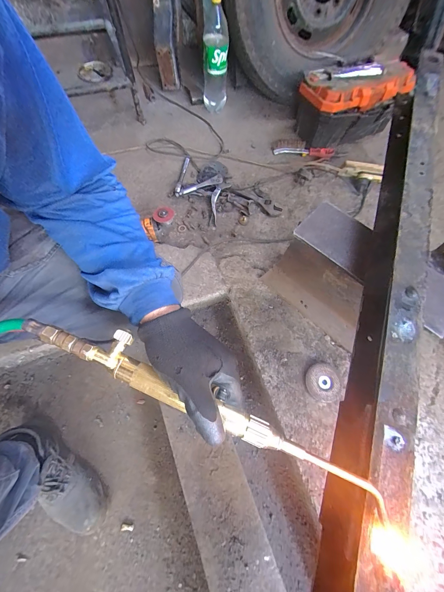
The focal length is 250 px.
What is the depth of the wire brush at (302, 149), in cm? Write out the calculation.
Edge pixels: (271, 146), (334, 151)
Real size across the line of sight ~ 25.7 cm
Size in pixels = sqrt((334 - 271)**2 + (151 - 146)**2) = 63 px
Distance = focal length * real size / size in pixels = 250 * 25.7 / 63 = 102.0 cm
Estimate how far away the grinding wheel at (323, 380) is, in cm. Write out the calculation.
Edge pixels: (322, 363), (322, 402)
Real size across the line of sight ~ 9.9 cm
Size in pixels = 402 - 363 = 39 px
Distance = focal length * real size / size in pixels = 250 * 9.9 / 39 = 63.5 cm
